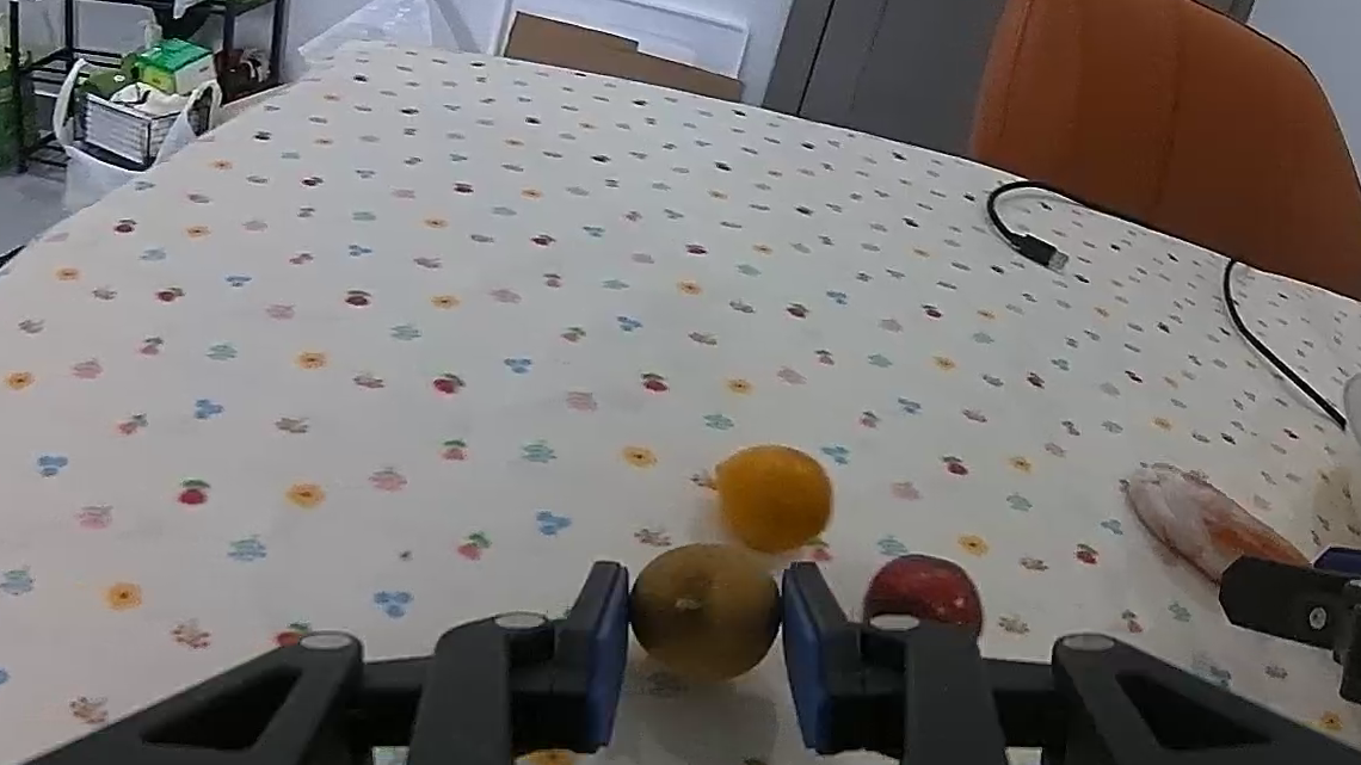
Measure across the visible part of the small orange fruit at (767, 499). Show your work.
Actual size ≈ 2.5 cm
Opposite edges: (723, 511), (830, 483)
Size in the image = √((830 - 723)² + (511 - 483)²) = 111 px
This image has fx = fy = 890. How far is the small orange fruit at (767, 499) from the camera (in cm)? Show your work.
Depth = focal length · actual size / size in the image = 890 · 2.5 / 111 = 20.0 cm
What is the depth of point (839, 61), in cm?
159.9
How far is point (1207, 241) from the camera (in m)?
0.690
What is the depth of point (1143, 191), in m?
0.660
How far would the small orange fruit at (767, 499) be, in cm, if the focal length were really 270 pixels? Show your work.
Depth = focal length · actual size / size in the image = 270 · 2.5 / 111 = 6.1 cm
